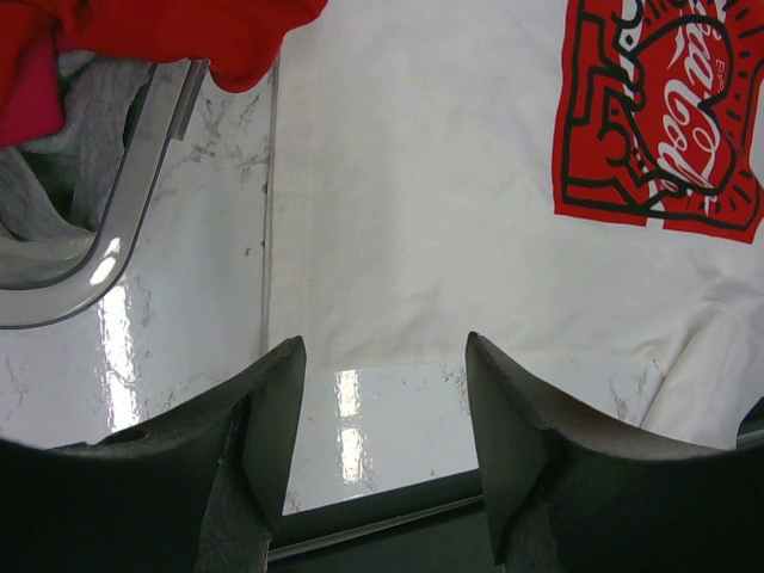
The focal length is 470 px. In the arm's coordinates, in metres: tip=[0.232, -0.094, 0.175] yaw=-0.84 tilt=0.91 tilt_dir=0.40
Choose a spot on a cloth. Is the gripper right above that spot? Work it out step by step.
Cloth: at (431, 116)
Going straight down, the gripper lands at: (289, 308)
Gap right in the picture ≈ 0.101 m
Gap up in the picture ≈ 0.134 m
Picture right, in the arm's axes = (cos(yaw), sin(yaw)) = (cos(-0.84), sin(-0.84)) = (0.667, -0.745)
Picture up, in the arm's axes = (-sin(yaw), cos(yaw)) = (0.745, 0.667)
Move = gap right × picture right + gap up × picture up = 0.101 × (0.667, -0.745) + 0.134 × (0.745, 0.667) = (0.167, 0.014) m
New position = tip + move = (0.232, -0.094) + (0.167, 0.014) = (0.399, -0.080) m
Distance to move = √(0.167² + 0.014²) = 0.168 m
Lined up (within 0.02 m)? 0.168 ≥ 0.02, so no
